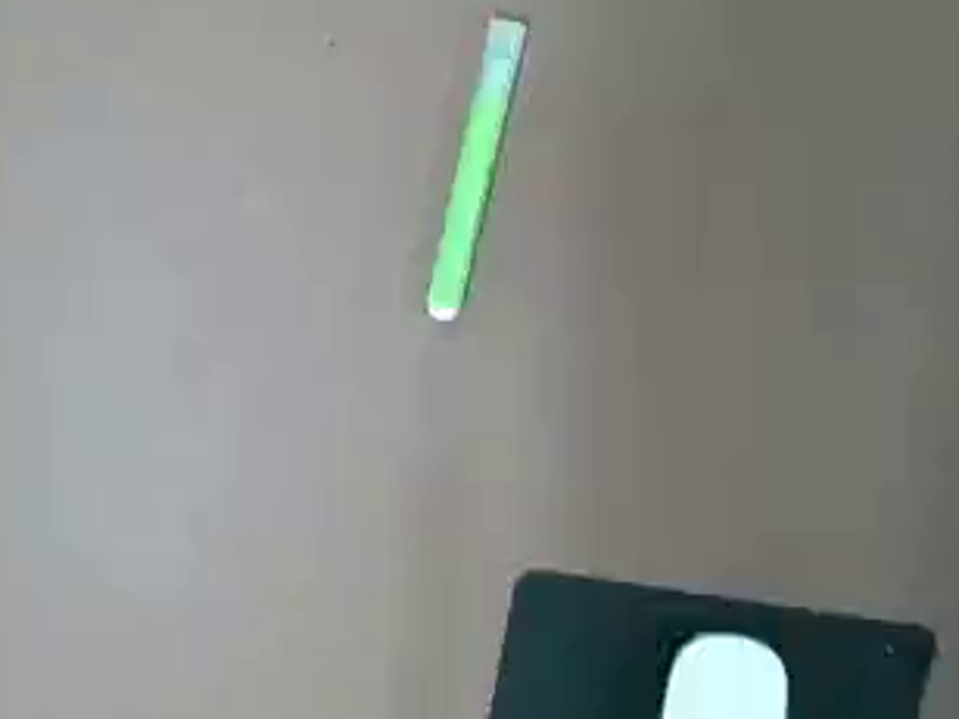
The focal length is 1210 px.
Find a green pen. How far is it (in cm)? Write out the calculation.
Location: (487, 116)
Edges: (443, 320), (510, 16)
Apparent span = sqrt((510 - 443)^2 + (320 - 16)^2) = 311 px
Physical span ≈ 13.7 cm
Depth = focal length * physical span / apparent span = 1210 * 13.7 / 311 = 53.3 cm
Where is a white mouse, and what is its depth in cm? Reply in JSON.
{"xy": [730, 683], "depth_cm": 57.5}
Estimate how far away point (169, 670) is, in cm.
59.3
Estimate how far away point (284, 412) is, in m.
0.565
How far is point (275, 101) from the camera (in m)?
0.534
